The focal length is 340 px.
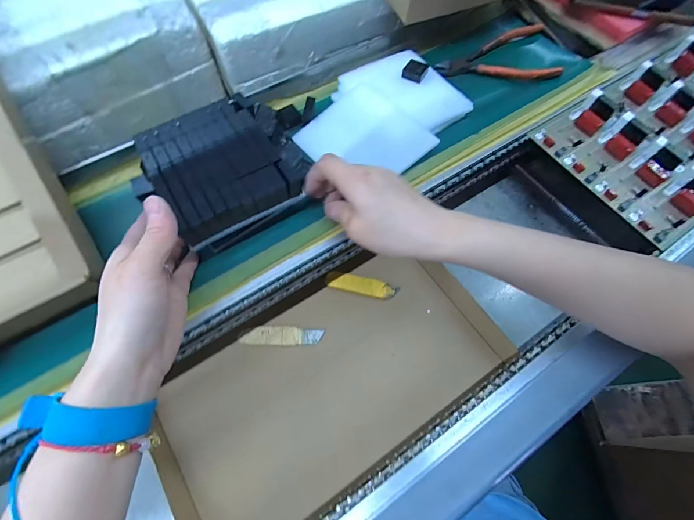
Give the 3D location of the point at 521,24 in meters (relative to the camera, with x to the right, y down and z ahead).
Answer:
(0.249, -0.336, 0.480)

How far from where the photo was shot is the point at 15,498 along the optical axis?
0.18 m

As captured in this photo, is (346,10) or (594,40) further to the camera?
(594,40)

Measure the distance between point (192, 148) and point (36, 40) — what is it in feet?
0.77

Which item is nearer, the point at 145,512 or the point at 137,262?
the point at 137,262

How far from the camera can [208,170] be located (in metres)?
0.29

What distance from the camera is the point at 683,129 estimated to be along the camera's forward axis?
41.9 cm

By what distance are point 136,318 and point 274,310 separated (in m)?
0.21

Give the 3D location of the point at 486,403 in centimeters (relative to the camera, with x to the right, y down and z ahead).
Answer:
(11.5, 11.9, 27.9)

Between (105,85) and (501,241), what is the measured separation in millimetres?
446

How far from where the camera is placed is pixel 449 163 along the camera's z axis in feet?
1.24

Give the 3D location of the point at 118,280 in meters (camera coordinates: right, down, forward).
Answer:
(-0.141, 0.013, 0.208)

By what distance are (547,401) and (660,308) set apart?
0.11 metres

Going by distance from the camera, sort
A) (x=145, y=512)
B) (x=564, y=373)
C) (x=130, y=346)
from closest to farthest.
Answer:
(x=130, y=346) < (x=564, y=373) < (x=145, y=512)

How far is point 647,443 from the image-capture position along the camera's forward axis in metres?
0.73

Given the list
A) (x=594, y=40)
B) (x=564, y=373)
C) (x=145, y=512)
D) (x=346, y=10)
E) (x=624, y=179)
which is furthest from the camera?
(x=594, y=40)

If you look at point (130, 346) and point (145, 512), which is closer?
point (130, 346)

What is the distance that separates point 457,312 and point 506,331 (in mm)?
79

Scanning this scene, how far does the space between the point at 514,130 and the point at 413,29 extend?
21.2 cm

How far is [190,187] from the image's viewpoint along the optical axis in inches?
11.29

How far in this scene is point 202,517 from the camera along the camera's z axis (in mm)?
328

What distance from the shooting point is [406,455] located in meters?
0.27

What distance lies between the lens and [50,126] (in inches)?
14.99
